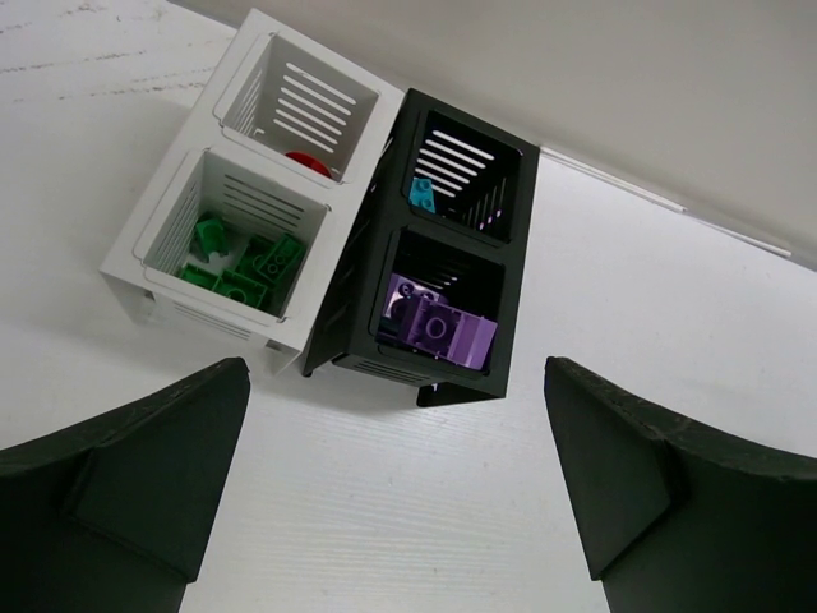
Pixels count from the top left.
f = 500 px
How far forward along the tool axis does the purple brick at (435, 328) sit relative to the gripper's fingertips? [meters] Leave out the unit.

0.110

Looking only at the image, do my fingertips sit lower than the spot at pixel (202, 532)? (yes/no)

no

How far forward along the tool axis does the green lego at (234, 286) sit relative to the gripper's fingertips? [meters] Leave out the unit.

0.152

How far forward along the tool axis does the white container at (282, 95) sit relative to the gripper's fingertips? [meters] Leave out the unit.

0.262

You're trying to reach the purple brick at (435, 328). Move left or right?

right

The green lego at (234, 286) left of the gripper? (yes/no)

yes

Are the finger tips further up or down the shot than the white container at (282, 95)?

down

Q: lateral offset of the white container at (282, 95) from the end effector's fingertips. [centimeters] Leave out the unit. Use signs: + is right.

-8.5

